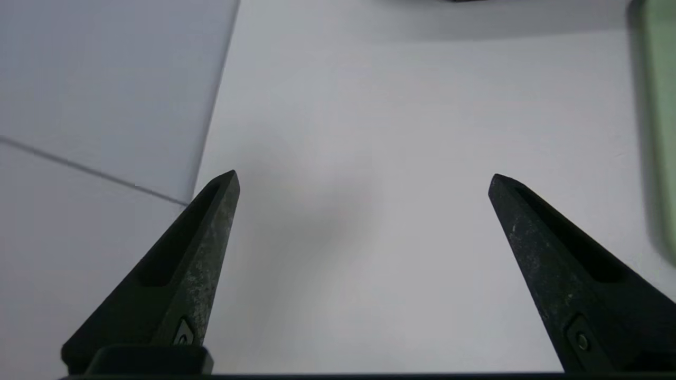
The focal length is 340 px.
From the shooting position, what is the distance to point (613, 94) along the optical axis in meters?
0.295

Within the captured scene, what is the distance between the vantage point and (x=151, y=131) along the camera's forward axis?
31.7 centimetres

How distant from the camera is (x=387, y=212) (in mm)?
315

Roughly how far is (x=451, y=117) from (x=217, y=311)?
0.293m

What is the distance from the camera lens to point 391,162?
32.8 cm

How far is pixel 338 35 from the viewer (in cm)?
38.6

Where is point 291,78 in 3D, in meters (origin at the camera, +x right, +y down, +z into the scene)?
(-0.052, -0.129, 0.385)

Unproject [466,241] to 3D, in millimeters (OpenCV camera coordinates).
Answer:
(110, 42, 291)

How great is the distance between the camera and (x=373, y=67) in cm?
36.3

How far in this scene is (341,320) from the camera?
0.976 ft

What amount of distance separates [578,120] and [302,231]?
0.879 ft

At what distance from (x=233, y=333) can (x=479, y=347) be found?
0.216m

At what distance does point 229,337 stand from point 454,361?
20.0 centimetres

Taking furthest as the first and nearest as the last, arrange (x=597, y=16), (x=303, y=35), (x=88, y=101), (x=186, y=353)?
(x=303, y=35) → (x=597, y=16) → (x=88, y=101) → (x=186, y=353)

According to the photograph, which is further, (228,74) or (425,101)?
(228,74)

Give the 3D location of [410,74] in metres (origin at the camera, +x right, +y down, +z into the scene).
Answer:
(0.075, -0.122, 0.350)

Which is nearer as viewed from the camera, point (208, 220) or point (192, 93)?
point (208, 220)

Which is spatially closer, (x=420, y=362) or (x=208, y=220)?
(x=208, y=220)

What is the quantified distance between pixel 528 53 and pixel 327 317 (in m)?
0.313

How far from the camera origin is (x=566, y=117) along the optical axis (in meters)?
0.299

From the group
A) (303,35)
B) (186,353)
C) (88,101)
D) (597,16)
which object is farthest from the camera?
(303,35)

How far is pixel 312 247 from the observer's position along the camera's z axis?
1.060 feet

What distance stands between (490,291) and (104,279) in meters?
0.317
